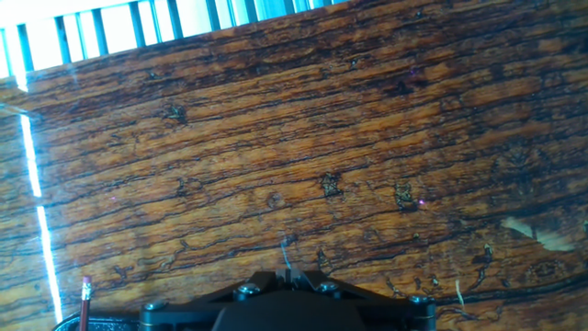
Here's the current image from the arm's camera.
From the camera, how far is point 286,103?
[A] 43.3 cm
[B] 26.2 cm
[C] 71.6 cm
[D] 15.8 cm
A
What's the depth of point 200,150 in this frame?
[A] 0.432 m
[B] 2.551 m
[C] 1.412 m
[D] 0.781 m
A
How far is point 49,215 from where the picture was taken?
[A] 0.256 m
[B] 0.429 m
B
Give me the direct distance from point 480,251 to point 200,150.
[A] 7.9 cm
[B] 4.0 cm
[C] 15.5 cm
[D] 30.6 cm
D
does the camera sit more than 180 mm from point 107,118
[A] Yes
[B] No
A
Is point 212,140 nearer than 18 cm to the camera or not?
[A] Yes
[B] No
B
